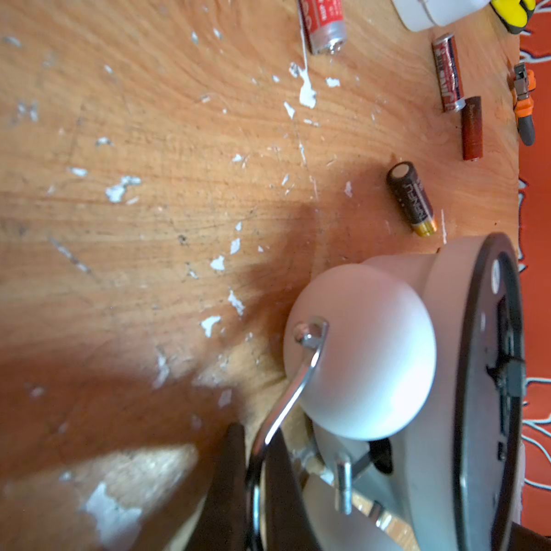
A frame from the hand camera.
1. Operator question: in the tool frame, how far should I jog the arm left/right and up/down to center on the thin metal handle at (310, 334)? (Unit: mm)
14 mm right; 31 mm up
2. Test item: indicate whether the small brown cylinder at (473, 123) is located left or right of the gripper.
right
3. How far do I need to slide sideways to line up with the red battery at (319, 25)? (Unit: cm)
2 cm right
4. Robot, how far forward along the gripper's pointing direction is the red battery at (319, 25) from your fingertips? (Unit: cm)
8 cm
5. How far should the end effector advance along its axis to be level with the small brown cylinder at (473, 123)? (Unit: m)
0.23 m
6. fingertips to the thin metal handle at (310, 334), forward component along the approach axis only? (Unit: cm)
1 cm
